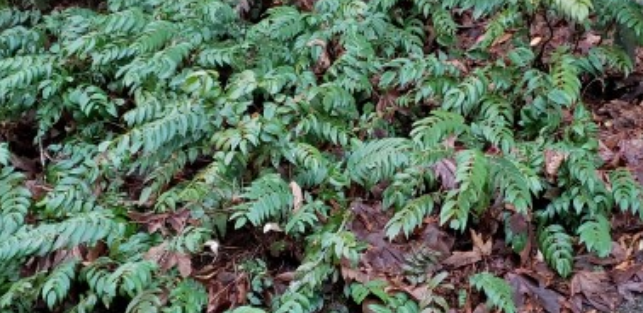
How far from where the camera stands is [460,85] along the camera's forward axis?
4480mm

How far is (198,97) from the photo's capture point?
175 inches

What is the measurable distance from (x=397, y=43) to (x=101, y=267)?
78.6 inches

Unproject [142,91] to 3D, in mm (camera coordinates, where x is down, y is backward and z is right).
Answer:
(-326, -4623, -892)

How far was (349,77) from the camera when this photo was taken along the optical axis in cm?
457

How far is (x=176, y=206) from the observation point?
4169 mm

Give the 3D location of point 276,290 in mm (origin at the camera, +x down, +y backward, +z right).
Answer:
(578, -3973, -193)

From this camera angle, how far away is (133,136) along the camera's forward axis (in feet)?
14.1

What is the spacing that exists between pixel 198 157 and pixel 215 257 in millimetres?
629

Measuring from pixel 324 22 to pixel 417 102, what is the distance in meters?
0.77

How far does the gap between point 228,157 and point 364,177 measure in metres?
0.62

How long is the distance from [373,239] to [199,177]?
2.77 ft

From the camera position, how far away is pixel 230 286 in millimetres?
3966

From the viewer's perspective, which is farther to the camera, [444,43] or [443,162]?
[444,43]

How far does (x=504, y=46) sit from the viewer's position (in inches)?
195

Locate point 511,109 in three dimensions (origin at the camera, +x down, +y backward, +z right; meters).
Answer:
(-0.23, -4.47, 0.93)

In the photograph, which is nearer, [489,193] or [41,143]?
[489,193]

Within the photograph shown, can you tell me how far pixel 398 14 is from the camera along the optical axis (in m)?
5.29

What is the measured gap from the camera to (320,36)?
4872mm

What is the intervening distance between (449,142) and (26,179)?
6.96 feet

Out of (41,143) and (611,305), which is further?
(41,143)
